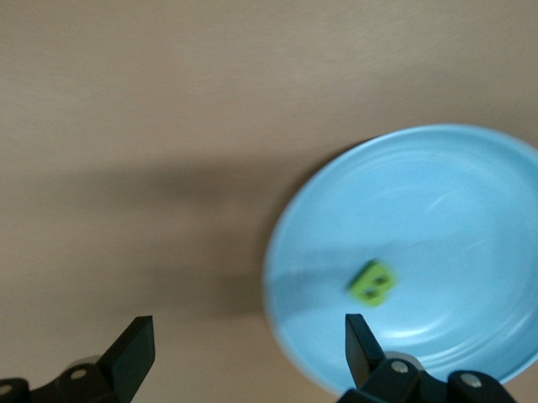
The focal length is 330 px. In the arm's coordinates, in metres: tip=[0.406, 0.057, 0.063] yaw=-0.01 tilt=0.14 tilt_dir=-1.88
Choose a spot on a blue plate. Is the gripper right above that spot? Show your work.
Blue plate: at (435, 201)
Spot straight below the gripper: (258, 262)
Error right in the picture ≈ 0.119 m
Error up in the picture ≈ 0.045 m
Picture right, in the arm's axes = (cos(yaw), sin(yaw)) = (cos(-0.01), sin(-0.01)) = (1.000, -0.010)
Picture up, in the arm's axes = (-sin(yaw), cos(yaw)) = (0.010, 1.000)
Move = error right · picture right + error up · picture up = 0.119 · (1.000, -0.010) + 0.045 · (0.010, 1.000) = (0.119, 0.044) m
Goal = tip + move = (0.406, 0.057) + (0.119, 0.044) = (0.525, 0.101) m
Distance to move = √(0.119² + 0.044²) = 0.127 m
Lined up (within 0.02 m)? 0.127 ≥ 0.02, so no
